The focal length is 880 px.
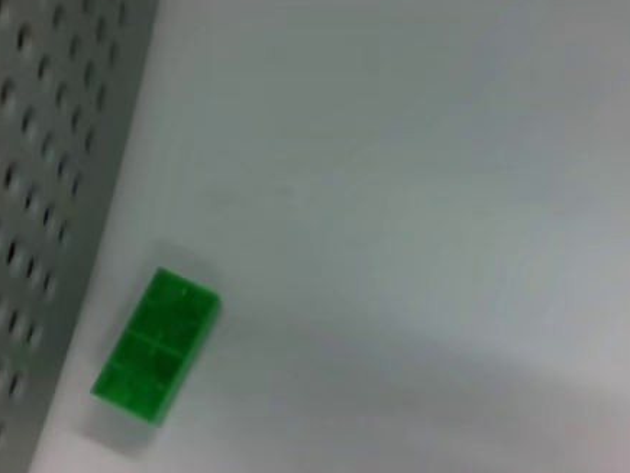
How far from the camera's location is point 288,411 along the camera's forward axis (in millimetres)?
202

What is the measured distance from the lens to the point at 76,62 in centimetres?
16.6

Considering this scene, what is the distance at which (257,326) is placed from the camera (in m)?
0.208

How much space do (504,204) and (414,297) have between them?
3.2cm

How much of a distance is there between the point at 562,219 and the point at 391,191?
0.134 ft

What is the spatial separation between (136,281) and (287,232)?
0.038 meters

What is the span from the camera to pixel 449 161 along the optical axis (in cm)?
21.9

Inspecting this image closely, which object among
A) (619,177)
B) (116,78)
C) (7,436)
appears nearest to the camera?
(7,436)

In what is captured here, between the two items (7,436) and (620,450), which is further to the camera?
(620,450)

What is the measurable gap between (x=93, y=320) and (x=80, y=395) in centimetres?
1.8

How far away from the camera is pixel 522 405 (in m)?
0.202

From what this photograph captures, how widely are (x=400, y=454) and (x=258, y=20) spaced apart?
115 millimetres

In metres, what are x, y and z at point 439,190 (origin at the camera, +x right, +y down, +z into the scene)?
(0.030, -0.011, 0.217)

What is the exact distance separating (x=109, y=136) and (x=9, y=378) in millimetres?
59

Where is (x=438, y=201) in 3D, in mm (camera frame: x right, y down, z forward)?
(30, -9, 216)

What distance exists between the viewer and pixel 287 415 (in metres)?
0.202

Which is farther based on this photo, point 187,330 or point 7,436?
point 187,330

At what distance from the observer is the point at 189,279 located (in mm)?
211

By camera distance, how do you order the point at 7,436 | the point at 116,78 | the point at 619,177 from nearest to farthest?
the point at 7,436 → the point at 116,78 → the point at 619,177

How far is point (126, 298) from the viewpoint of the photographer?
0.210 meters

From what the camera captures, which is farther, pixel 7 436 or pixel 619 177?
pixel 619 177

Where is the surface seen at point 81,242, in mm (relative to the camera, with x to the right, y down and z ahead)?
(-50, 1, 187)

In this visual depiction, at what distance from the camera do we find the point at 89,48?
171 millimetres
